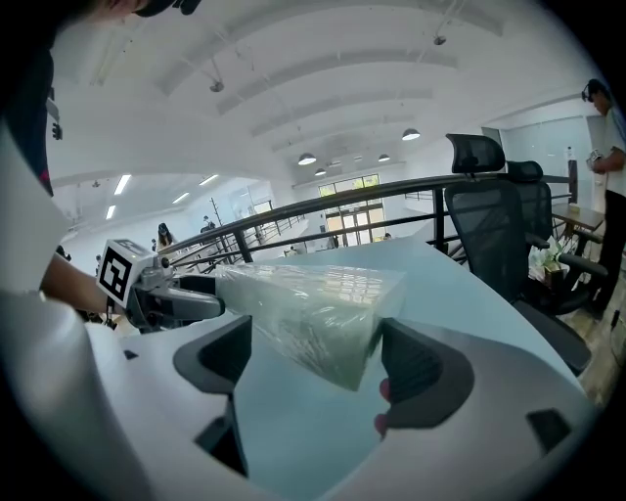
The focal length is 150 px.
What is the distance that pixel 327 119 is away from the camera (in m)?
3.77

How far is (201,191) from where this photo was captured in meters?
5.22

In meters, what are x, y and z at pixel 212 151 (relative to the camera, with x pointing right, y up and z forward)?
(-2.261, 2.150, 2.599)

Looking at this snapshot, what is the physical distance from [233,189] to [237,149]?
2.38m

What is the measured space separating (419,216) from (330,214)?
7.22 metres

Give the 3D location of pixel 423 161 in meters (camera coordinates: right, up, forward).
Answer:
(4.356, 3.334, 4.534)

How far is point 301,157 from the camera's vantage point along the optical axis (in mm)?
3682

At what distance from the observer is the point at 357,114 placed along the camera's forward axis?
3639mm

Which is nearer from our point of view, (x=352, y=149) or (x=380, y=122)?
(x=380, y=122)

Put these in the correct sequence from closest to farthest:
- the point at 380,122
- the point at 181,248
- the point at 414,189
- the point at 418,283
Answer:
the point at 418,283
the point at 414,189
the point at 181,248
the point at 380,122

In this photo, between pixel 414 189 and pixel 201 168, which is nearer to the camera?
pixel 414 189

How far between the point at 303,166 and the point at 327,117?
2.90m

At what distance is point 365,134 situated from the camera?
4.81 meters

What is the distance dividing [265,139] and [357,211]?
569.6 cm

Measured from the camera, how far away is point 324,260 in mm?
656

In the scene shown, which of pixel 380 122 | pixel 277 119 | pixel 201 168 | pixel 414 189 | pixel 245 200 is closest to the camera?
pixel 414 189

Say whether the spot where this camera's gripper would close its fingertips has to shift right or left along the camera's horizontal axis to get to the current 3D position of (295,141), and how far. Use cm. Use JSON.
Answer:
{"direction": "left", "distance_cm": 61.7}

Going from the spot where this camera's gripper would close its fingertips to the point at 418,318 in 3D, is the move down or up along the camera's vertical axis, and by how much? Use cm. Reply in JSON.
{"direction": "down", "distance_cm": 9.0}

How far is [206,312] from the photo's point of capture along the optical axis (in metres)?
0.14

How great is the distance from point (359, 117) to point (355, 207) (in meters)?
4.55

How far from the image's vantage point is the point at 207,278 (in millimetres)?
215

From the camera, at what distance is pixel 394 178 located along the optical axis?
21.010 ft

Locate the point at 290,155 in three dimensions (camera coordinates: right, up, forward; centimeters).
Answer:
(-96.2, 384.9, 559.4)

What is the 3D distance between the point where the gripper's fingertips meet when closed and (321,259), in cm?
57.4

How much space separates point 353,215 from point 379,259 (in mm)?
7833

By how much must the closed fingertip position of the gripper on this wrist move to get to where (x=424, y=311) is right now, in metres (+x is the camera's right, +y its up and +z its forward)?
(0.237, -0.082, 0.140)

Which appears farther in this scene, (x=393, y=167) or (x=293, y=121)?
(x=393, y=167)
